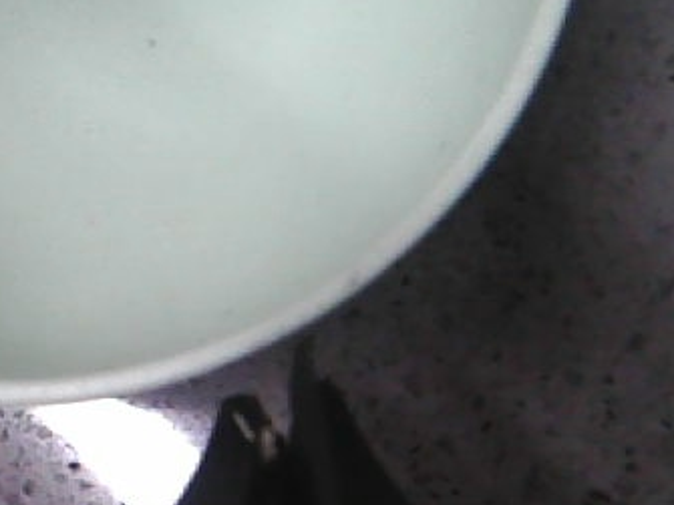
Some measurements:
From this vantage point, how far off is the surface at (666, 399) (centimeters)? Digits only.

15.2

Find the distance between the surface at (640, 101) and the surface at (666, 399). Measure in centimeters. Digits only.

4.7

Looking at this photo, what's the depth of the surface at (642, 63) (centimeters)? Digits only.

16.2

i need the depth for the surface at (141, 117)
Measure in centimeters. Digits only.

16.6

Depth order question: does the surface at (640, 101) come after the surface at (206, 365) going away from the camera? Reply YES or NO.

YES

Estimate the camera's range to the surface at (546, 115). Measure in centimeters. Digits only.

16.2

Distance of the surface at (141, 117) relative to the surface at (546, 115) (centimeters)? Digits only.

6.8

